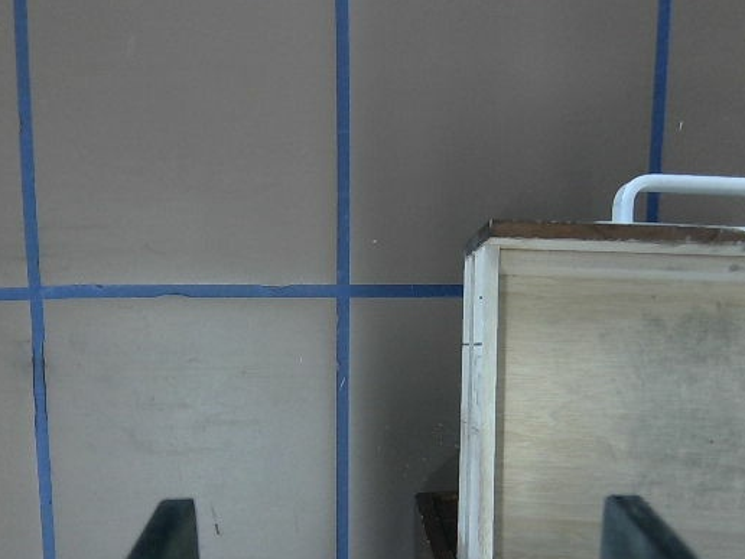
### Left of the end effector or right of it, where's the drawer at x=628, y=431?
Right, that's it.

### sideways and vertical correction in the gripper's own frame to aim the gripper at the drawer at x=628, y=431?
You'd move 156 mm to the right and 71 mm down.

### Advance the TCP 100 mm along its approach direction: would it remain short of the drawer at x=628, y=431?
yes

